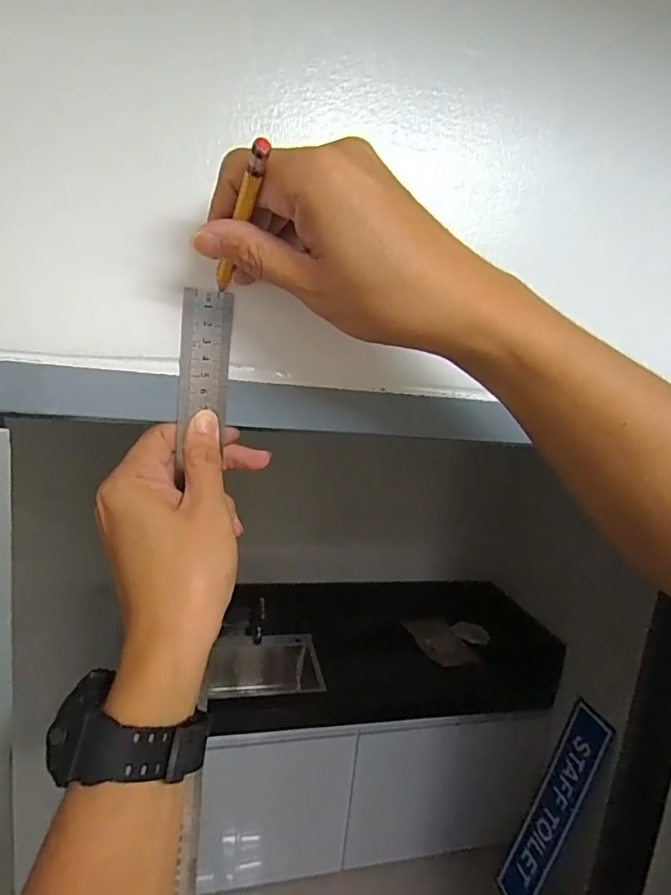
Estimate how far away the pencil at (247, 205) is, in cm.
24.2
